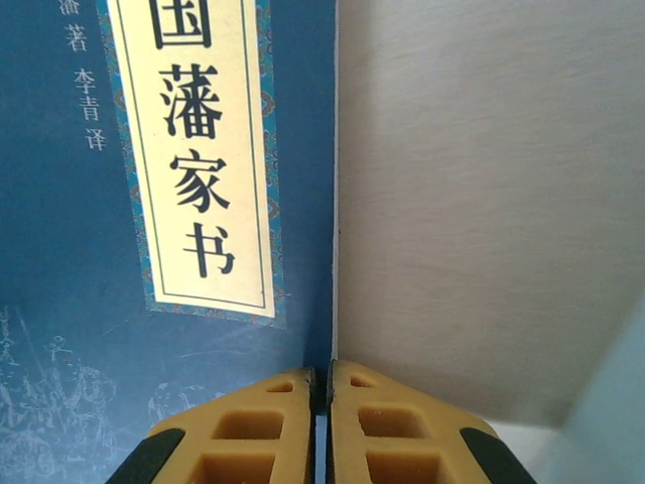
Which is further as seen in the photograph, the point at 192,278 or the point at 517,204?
the point at 192,278

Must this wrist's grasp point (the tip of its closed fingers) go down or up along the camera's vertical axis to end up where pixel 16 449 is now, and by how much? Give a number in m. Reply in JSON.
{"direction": "down", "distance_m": 0.036}

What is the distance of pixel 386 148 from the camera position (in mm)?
71

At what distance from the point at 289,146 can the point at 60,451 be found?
127 mm

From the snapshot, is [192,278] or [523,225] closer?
[523,225]

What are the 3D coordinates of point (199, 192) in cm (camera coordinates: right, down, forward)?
(-2.5, -1.0, 8.0)

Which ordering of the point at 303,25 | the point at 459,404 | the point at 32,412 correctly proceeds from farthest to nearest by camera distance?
the point at 32,412, the point at 459,404, the point at 303,25

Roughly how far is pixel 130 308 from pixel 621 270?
10.2 centimetres

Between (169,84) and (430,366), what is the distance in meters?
0.08

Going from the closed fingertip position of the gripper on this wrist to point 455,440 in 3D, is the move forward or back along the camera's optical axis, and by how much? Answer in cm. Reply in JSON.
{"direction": "back", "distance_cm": 3.3}

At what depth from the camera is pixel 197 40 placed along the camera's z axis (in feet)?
0.23

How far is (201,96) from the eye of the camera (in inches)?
2.84

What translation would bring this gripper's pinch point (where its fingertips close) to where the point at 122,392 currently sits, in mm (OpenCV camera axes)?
(-56, 6, 13)

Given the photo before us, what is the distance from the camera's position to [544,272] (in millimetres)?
69

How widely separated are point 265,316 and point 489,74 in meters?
0.06

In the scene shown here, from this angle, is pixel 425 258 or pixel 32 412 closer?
pixel 425 258

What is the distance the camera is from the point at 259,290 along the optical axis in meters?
0.08

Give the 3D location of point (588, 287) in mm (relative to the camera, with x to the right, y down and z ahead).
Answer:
(45, 8, 67)

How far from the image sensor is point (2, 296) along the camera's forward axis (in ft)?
0.35

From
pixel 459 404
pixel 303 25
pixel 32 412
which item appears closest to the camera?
pixel 303 25

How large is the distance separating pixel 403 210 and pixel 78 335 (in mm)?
92

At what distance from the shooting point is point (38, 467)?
133mm

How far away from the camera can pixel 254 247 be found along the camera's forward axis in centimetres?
8.1

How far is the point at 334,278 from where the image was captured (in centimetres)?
8.0

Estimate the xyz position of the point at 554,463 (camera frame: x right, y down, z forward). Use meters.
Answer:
(0.049, 0.047, 0.082)

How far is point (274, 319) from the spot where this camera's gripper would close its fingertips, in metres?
0.02

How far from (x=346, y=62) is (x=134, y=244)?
61 mm
